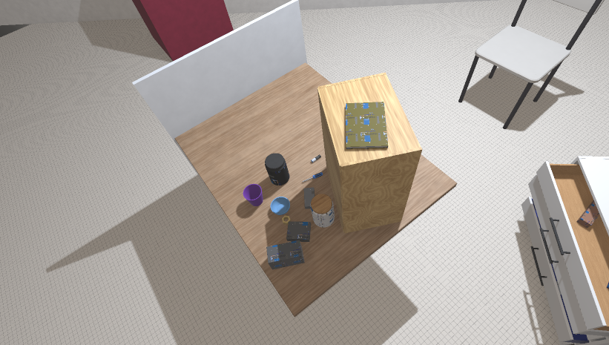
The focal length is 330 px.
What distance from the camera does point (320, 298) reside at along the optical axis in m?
1.884

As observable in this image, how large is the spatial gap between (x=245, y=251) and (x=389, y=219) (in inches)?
44.73

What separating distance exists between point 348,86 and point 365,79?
0.065 m

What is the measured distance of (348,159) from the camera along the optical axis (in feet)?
3.026

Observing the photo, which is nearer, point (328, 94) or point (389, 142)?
point (389, 142)

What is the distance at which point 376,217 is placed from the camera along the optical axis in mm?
1226

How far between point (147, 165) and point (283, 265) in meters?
1.818

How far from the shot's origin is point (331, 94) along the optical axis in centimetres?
107.2

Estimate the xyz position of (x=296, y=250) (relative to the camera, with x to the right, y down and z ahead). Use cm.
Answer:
(-3.0, 28.6, 120.6)

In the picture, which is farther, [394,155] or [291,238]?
[291,238]

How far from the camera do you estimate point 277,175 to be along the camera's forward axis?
54.67 inches

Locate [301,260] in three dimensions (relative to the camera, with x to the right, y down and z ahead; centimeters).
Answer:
(-1.1, 32.7, 122.5)

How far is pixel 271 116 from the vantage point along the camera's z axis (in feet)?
5.580

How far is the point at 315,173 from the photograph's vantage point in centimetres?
147.5

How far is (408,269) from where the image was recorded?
1.912 metres

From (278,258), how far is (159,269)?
4.154 ft

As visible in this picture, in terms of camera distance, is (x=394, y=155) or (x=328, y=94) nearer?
(x=394, y=155)
